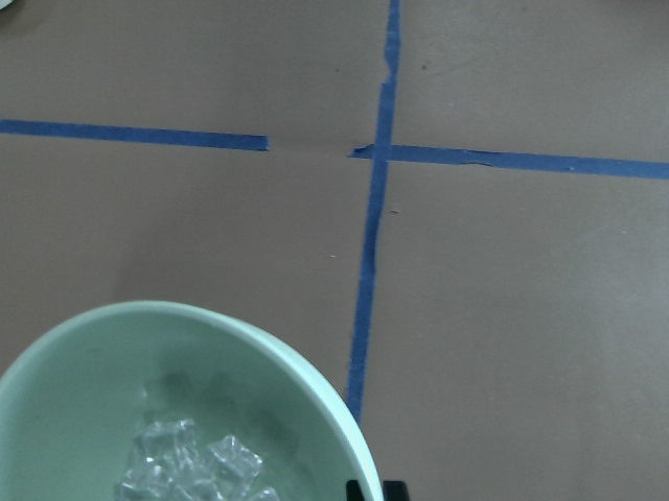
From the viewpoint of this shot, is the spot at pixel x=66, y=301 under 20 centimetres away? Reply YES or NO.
NO
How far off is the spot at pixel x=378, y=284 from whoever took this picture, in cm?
approximately 29.0 centimetres
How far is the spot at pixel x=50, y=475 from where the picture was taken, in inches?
approximately 7.4 inches
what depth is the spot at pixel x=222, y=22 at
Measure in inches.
approximately 12.8 inches
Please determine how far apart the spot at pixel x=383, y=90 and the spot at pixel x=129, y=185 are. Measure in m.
approximately 0.175 metres
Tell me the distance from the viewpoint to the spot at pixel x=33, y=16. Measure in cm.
approximately 33.7 centimetres
